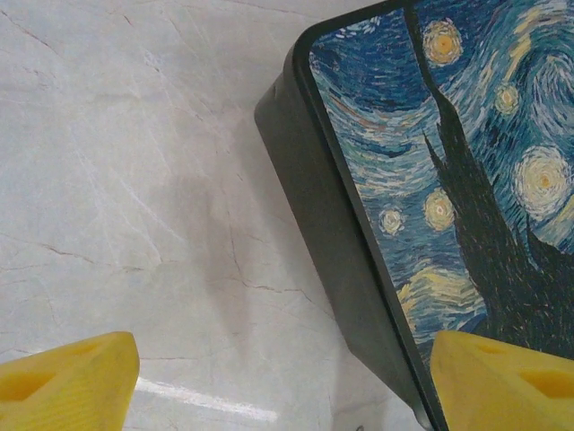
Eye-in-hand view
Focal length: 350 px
can u tell if the painted lid at (466, 180) is left or right of gripper
right

Determine the axial distance between the fingertips and the painted lid at (466, 180). Use centimeters. Roughly is fine.
6 centimeters

Self-check: in my camera frame, up or down to aim at the painted lid at (466, 180)?
up

